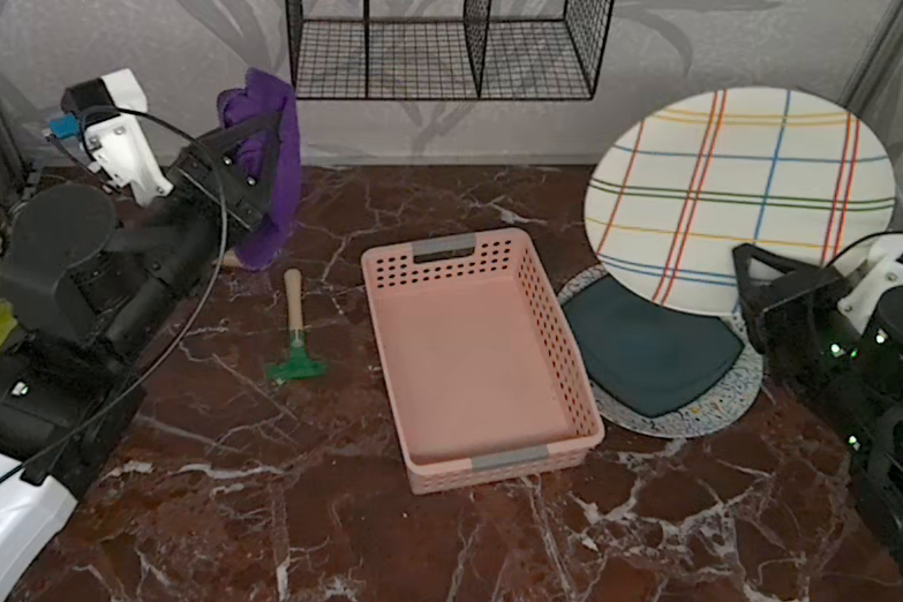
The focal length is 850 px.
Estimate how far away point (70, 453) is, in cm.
47.3
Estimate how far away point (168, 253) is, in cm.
53.5
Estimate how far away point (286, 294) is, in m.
1.07
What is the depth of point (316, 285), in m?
1.10
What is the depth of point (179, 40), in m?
1.11
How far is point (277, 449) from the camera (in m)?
0.95
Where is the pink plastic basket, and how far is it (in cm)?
(480, 348), 102.2 cm
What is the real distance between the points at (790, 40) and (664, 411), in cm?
53.7
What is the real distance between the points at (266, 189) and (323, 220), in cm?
58.8
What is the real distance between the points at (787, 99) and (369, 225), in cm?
56.1
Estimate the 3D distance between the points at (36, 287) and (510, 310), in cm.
71.5
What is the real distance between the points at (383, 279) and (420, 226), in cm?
13.4
